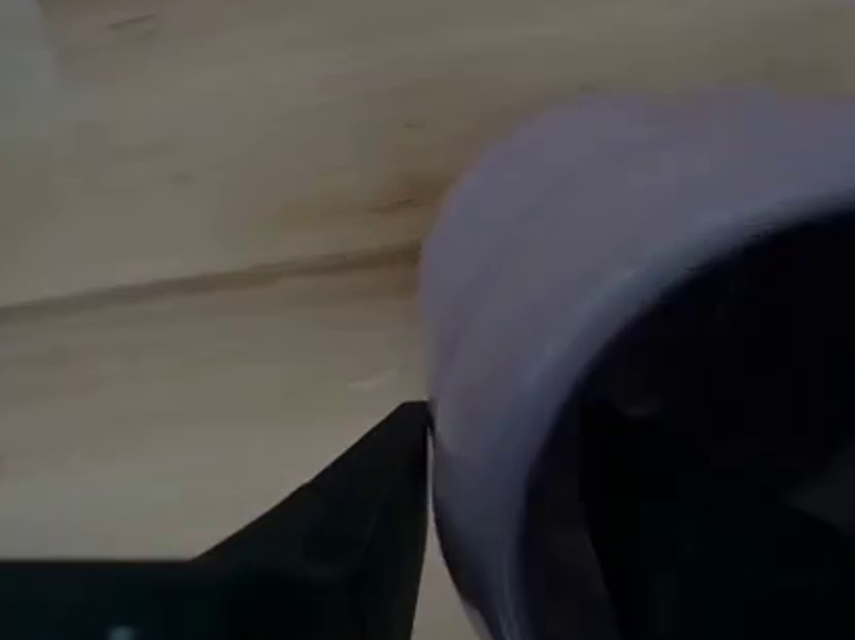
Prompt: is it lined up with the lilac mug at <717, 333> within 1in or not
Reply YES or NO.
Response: NO.

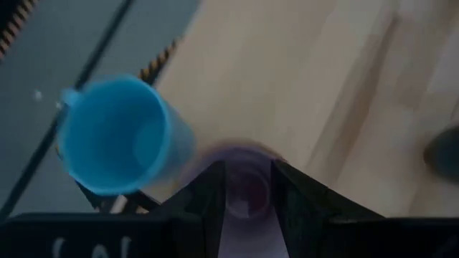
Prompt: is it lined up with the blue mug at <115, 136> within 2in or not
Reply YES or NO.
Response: NO.

